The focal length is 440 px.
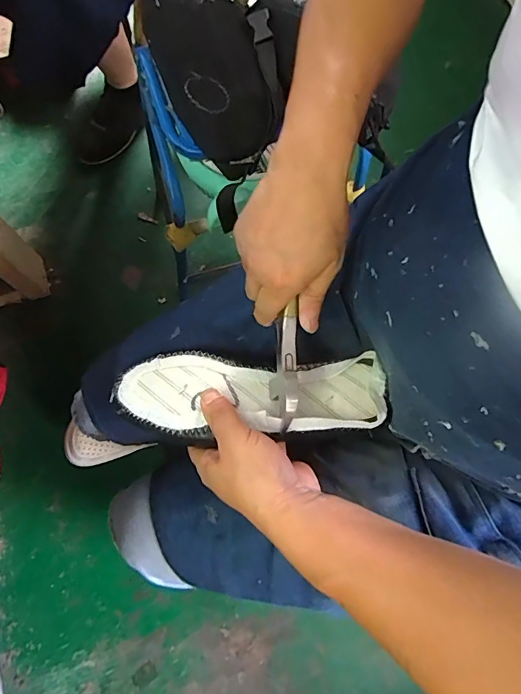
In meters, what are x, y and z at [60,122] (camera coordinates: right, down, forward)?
(-0.531, -0.597, 1.119)

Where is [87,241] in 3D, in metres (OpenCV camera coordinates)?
(-0.423, -0.260, 1.051)

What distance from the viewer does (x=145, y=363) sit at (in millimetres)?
418

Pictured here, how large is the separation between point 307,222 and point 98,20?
75.0 cm

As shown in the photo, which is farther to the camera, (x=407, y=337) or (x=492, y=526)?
(x=492, y=526)

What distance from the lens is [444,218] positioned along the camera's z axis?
278 millimetres

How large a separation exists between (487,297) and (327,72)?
7.62 inches

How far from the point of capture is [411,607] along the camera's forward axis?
0.851 ft

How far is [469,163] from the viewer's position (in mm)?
264

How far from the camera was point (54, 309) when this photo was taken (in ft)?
3.325

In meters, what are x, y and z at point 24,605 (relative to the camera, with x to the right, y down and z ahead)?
(-0.462, 0.503, 0.875)

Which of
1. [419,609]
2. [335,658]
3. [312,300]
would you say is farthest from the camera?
[335,658]

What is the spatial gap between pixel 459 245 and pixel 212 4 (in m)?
0.512

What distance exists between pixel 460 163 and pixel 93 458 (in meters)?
0.771

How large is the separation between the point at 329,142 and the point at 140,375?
0.845ft

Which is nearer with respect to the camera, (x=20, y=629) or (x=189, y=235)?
(x=189, y=235)

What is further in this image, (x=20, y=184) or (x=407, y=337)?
(x=20, y=184)

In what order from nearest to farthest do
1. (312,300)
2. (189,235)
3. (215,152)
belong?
1. (312,300)
2. (215,152)
3. (189,235)

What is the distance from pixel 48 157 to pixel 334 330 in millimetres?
1046

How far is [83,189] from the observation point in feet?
3.522

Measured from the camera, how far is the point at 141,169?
1.084m

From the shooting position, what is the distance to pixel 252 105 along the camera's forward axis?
522 millimetres

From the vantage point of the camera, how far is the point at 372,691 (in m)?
0.865
